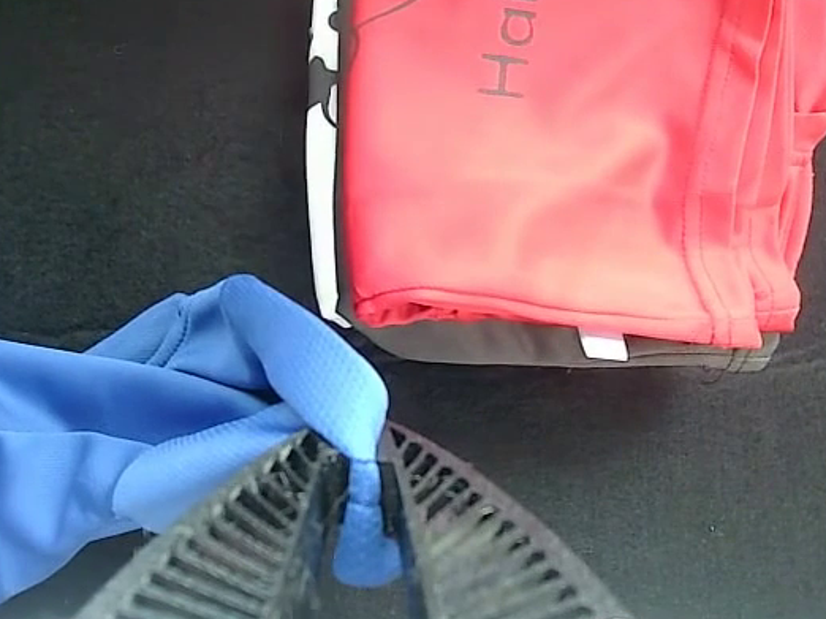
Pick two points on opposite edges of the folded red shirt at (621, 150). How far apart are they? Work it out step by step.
Physical span ≈ 17.2 cm
Endpoints: (342, 150), (814, 150)
Apparent span = 814 - 342 = 472 px
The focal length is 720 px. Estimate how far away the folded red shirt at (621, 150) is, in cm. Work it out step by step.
Depth = focal length · physical span / apparent span = 720 · 17.2 / 472 = 26.2 cm
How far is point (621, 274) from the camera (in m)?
0.24
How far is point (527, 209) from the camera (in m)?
0.24
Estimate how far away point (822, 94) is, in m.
0.26
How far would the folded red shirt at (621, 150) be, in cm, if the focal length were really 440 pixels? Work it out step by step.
Depth = focal length · physical span / apparent span = 440 · 17.2 / 472 = 16.0 cm
